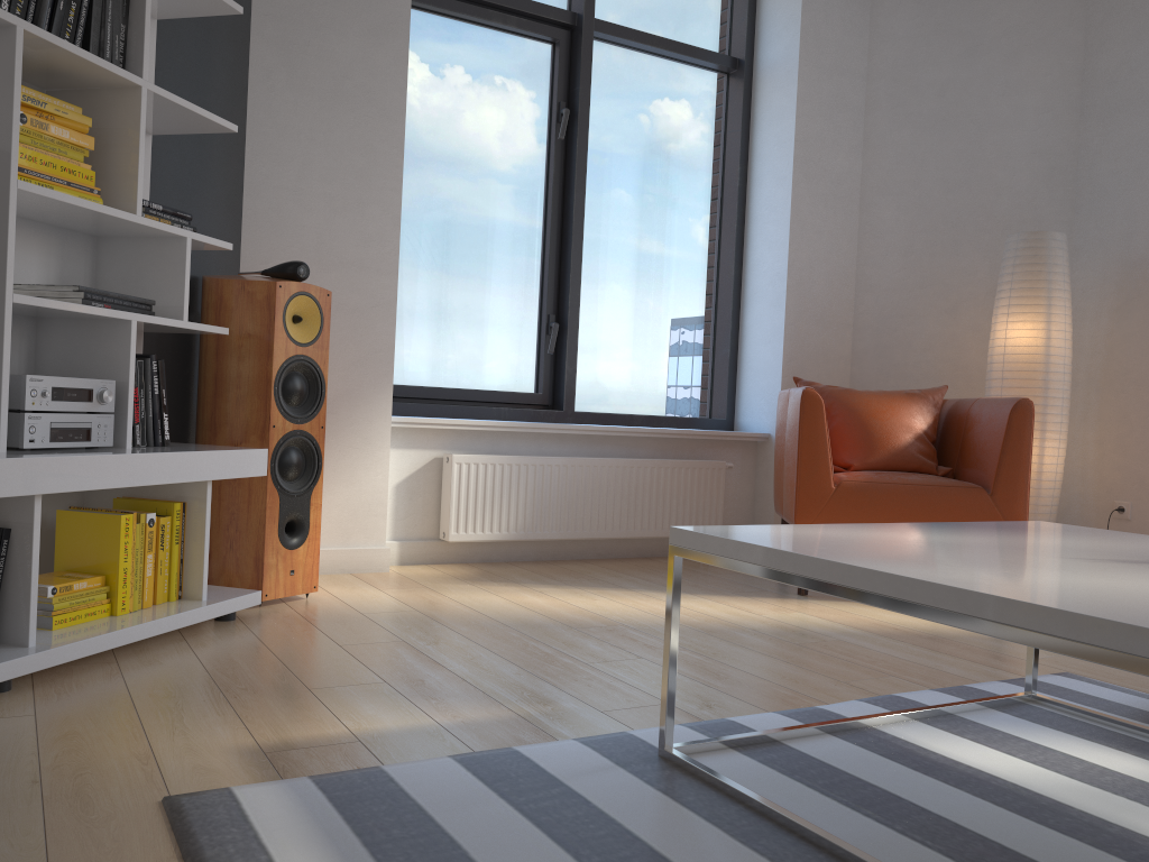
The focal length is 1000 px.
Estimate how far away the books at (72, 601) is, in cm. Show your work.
Edge pixels: (37, 609), (107, 595)
True size ≈ 17.4 cm
Size in pixels = √((107 - 37)² + (609 - 595)²) = 71 px
Depth = focal length × true size / size in pixels = 1000 × 17.4 / 71 = 245.1 cm
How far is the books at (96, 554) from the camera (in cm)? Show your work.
Edge pixels: (112, 510), (112, 615)
True size ≈ 27.5 cm
Size in pixels = 615 - 510 = 105 px
Depth = focal length × true size / size in pixels = 1000 × 27.5 / 105 = 261.9 cm
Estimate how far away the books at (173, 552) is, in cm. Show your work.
Edge pixels: (154, 499), (154, 604)
True size ≈ 29.0 cm
Size in pixels = 604 - 499 = 105 px
Depth = focal length × true size / size in pixels = 1000 × 29.0 / 105 = 276.2 cm
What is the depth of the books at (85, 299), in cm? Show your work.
Edge pixels: (14, 284), (153, 306)
True size ≈ 36.7 cm
Size in pixels = √((153 - 14)² + (306 - 284)²) = 141 px
Depth = focal length × true size / size in pixels = 1000 × 36.7 / 141 = 260.3 cm
